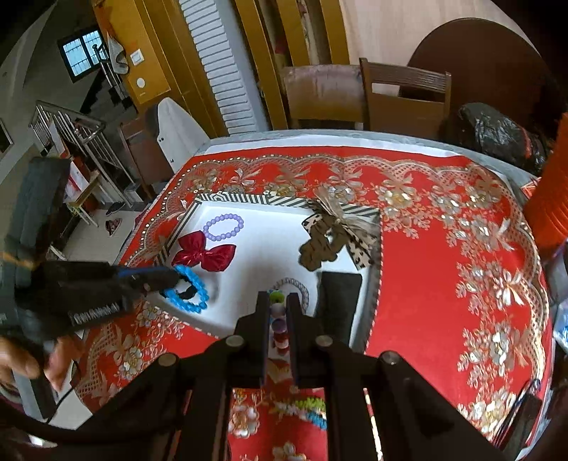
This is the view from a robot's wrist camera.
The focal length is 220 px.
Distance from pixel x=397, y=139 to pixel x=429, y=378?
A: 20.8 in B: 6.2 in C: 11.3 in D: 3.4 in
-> A
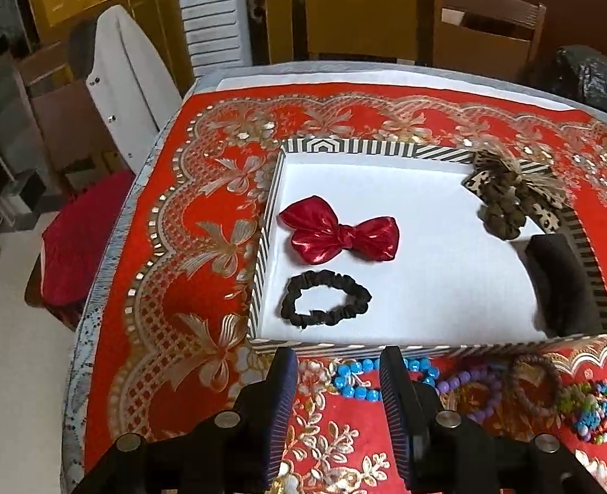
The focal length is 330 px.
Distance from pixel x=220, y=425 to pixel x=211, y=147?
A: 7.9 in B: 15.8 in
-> B
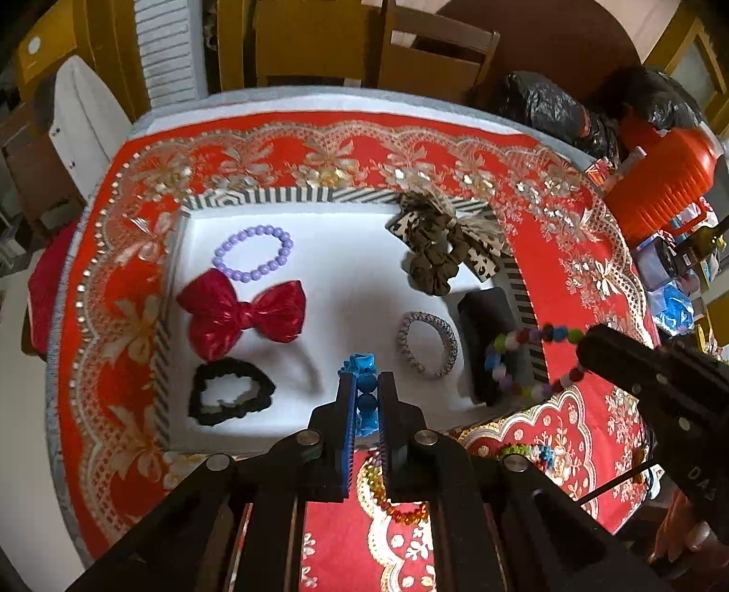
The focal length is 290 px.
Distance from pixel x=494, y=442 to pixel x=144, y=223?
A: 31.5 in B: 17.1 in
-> B
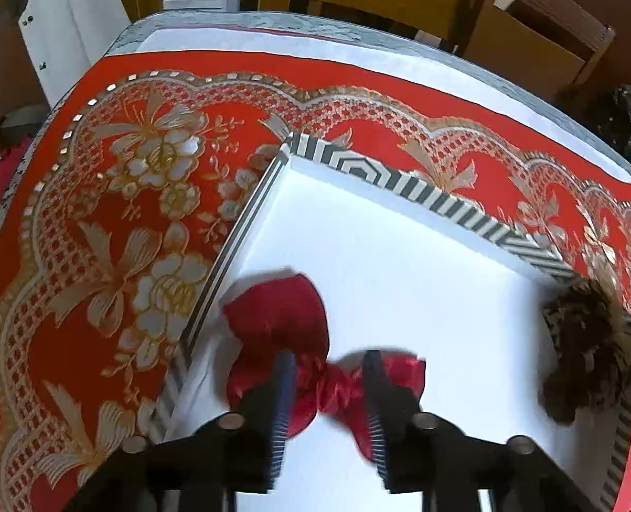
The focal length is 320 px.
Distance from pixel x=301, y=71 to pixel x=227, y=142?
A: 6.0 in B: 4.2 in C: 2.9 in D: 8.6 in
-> B
